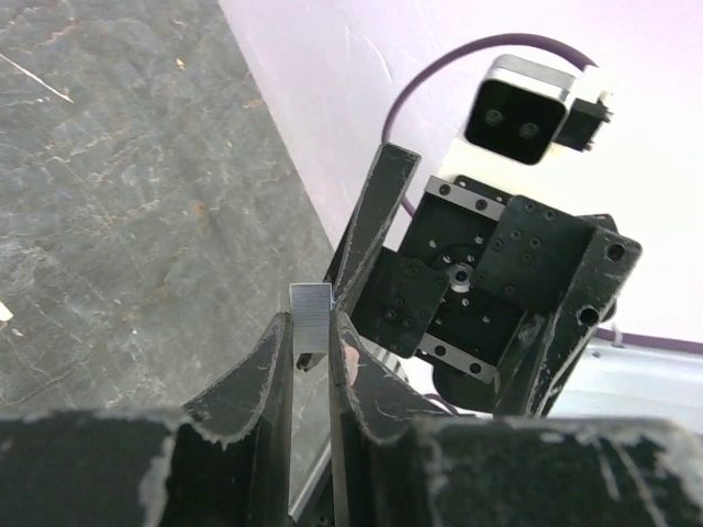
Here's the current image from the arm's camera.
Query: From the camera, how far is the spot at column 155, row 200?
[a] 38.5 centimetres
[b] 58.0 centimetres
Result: a
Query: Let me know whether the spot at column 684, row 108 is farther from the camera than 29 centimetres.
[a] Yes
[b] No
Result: a
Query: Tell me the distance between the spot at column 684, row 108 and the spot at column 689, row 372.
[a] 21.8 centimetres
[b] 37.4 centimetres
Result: b
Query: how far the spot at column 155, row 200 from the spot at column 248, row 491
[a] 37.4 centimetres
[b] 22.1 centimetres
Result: a
